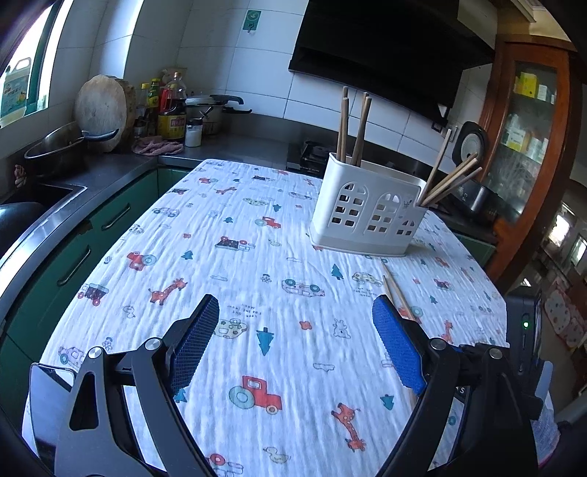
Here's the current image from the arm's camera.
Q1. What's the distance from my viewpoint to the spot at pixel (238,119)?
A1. roughly 102.2 cm

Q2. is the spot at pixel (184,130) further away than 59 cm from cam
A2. yes

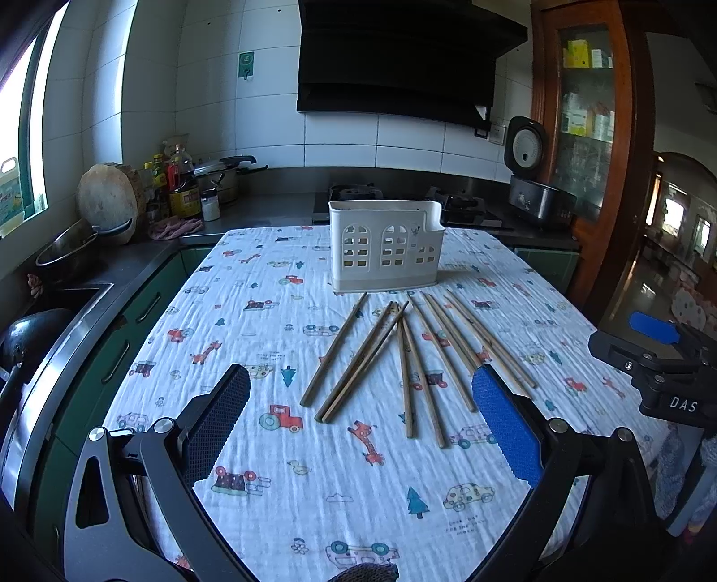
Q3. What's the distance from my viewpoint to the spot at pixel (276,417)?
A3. roughly 25.7 cm

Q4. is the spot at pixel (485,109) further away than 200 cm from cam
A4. no

